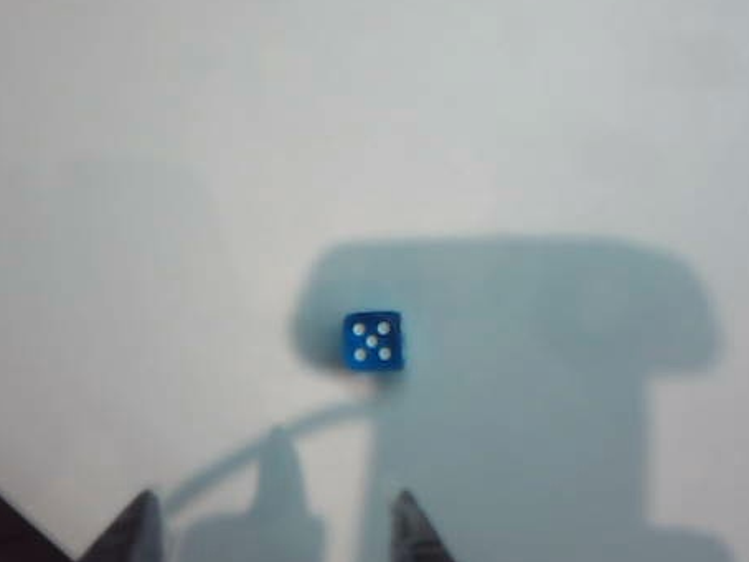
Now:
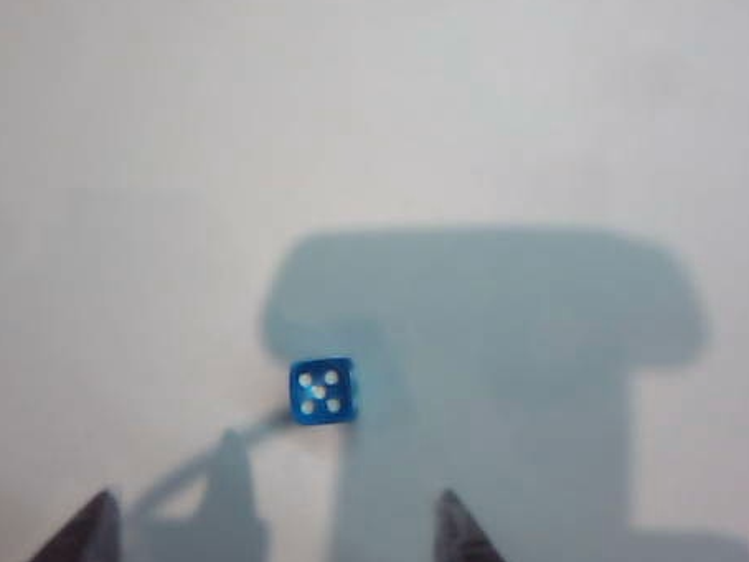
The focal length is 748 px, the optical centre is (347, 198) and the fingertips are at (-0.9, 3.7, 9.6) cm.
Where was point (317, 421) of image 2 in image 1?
[369, 367]
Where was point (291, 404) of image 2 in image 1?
[343, 353]
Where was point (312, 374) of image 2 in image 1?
[366, 324]
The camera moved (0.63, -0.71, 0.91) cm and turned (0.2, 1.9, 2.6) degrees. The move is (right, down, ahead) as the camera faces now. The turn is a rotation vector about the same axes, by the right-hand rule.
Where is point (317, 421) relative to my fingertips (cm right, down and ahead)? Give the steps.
In image 1: (369, 367)
Lens distortion: small
Without the rotation = (369, 367) rotated by (-0.2, -1.9, -2.6) degrees = (352, 369)
Shift in y = 369 - 421 = -52 px
Pixels from centre = 369 - 198 = 171 px
Depth = (focal length * move down - pixels from centre * move ahead) / shift = (748 * (-0.71) - 171 * 0.91) / (-52) = (-531.08 - 155.61) / (-52) = -686.69 / (-52) = 13.2 cm
Right of the camera = (x - centre x) * depth / focal length = (317 - 347) * 13.2 / 748 = -0.5 cm
Down from the camera = (y - centre y) * depth / focal length = (421 - 198) * 13.2 / 748 = 3.9 cm
From the fingertips = (right, down, depth) - fingertips = (-0.5, 3.9, 13.2) - (-0.9, 3.7, 9.6) = (0.4, 0.2, 3.6) cm
Would closing now pinch that exact spot? no
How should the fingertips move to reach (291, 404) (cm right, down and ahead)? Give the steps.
In image 1: (343, 353)
Lens distortion: small
Without the rotation = (343, 353) rotated by (-0.2, -1.9, -2.6) degrees = (325, 356)
Shift in y = 356 - 404 = -48 px
Pixels from centre = 356 - 198 = 158 px
Depth = (focal length * move down - pixels from centre * move ahead) / shift = (748 * (-0.71) - 158 * 0.91) / (-48) = (-531.08 - 143.78) / (-48) = -674.86 / (-48) = 14.1 cm
Right of the camera = (x - centre x) * depth / focal length = (291 - 347) * 14.1 / 748 = -1.1 cm
Down from the camera = (y - centre y) * depth / focal length = (404 - 198) * 14.1 / 748 = 3.9 cm
From the fingertips = (right, down, depth) - fingertips = (-1.1, 3.9, 14.1) - (-0.9, 3.7, 9.6) = (-0.2, 0.2, 4.5) cm
Would closing now pinch that exact spot? no
